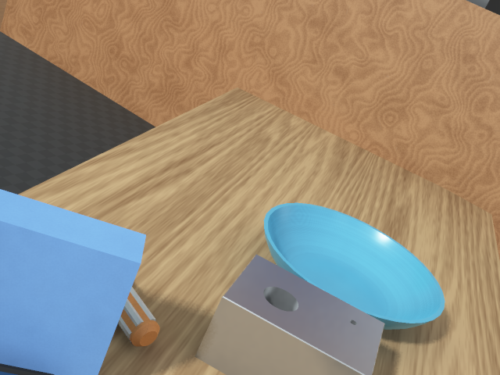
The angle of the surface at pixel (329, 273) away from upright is 90 degrees.
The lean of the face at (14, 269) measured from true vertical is 0 degrees.
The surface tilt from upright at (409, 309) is 51 degrees.
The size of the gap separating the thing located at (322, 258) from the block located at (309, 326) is 18 mm.
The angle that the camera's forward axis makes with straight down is 67 degrees.
